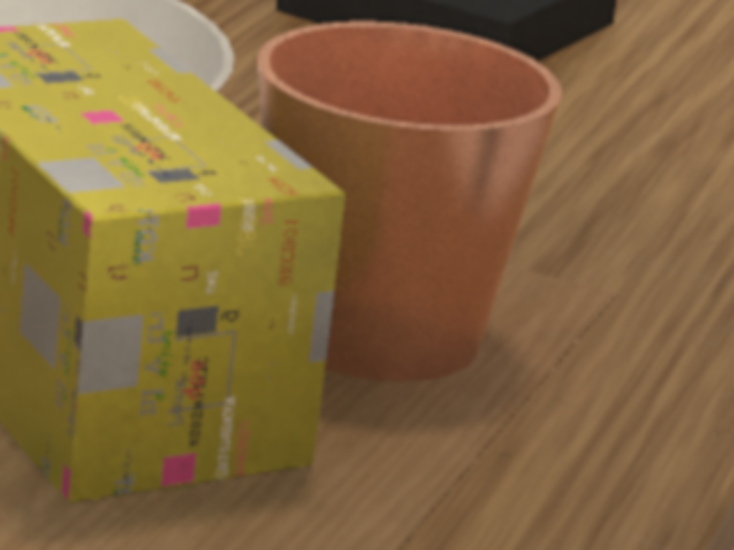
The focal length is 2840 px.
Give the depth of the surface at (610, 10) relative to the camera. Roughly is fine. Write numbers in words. One thousand eighty-four millimetres
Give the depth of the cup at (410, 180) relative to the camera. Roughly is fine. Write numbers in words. Seven hundred forty-four millimetres
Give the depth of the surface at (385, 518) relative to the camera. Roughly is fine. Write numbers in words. Seven hundred seven millimetres
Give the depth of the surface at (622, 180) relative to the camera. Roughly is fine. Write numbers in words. Nine hundred forty millimetres
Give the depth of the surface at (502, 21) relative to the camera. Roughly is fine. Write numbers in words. One thousand eleven millimetres
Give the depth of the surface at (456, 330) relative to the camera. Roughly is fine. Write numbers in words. Seven hundred seventy-eight millimetres
